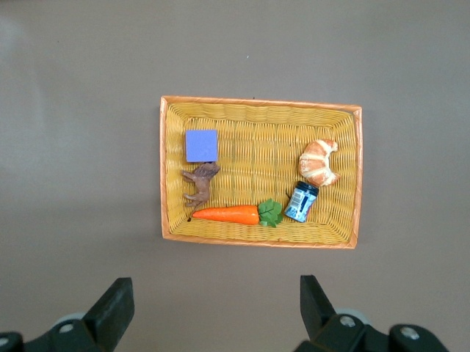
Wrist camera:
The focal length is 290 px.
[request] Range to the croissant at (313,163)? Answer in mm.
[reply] 570 mm.
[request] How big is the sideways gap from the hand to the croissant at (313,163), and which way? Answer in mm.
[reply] 169 mm right.
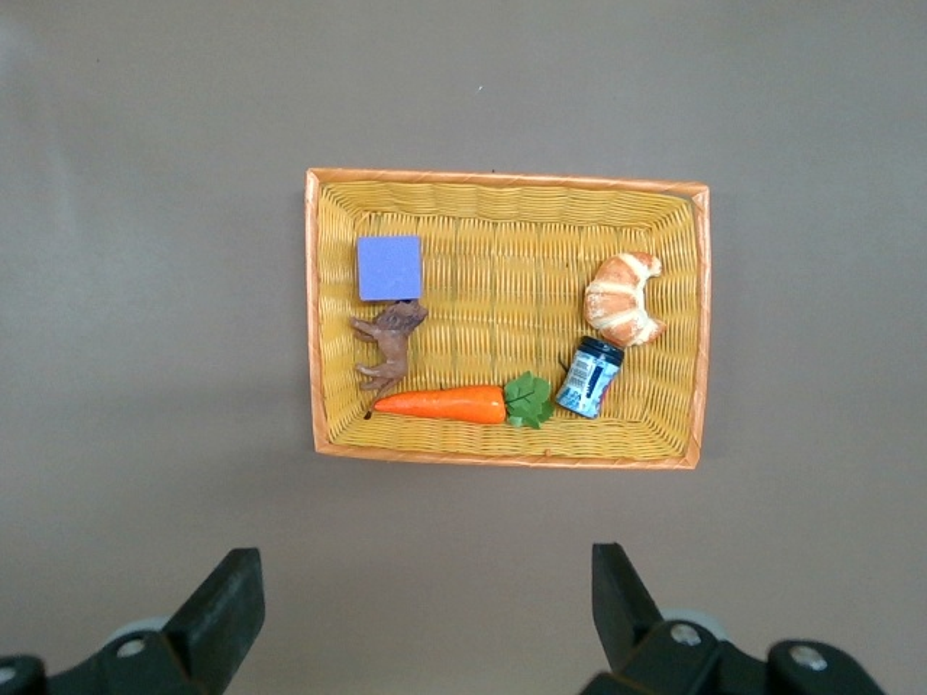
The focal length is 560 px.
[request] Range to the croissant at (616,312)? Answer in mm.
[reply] 564 mm.
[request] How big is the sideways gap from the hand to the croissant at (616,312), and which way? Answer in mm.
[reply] 165 mm right.
